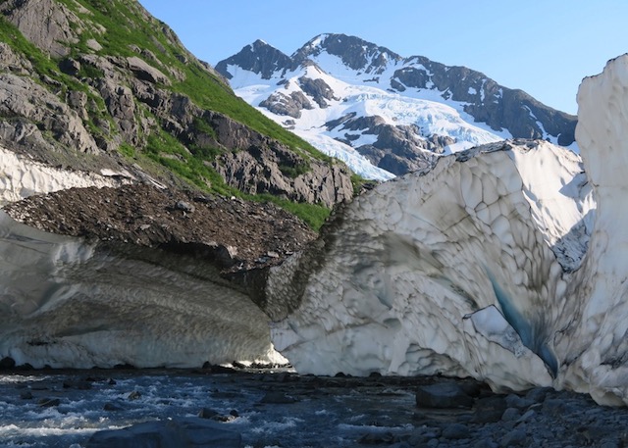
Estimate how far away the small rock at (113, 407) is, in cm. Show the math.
Endpoints: (103, 408), (123, 408)
Actual span ~ 30.4 cm
Apparent span = 123 - 103 = 20 px
Focal length ~ 680 px
Depth = focal length * actual span / apparent span = 680 * 30.4 / 20 = 1033.6 cm
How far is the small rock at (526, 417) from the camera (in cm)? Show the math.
Endpoints: (518, 423), (533, 409)
Actual span ~ 22.1 cm
Apparent span = sqrt((533 - 518)**2 + (423 - 409)**2) = 21 px
Depth = focal length * actual span / apparent span = 680 * 22.1 / 21 = 715.6 cm
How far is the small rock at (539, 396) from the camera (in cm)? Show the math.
Endpoints: (528, 391), (553, 391)
Actual span ~ 29.8 cm
Apparent span = 553 - 528 = 25 px
Depth = focal length * actual span / apparent span = 680 * 29.8 / 25 = 810.6 cm
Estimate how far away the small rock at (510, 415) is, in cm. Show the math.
Endpoints: (502, 415), (520, 415)
Actual span ~ 21.4 cm
Apparent span = 520 - 502 = 18 px
Depth = focal length * actual span / apparent span = 680 * 21.4 / 18 = 808.4 cm
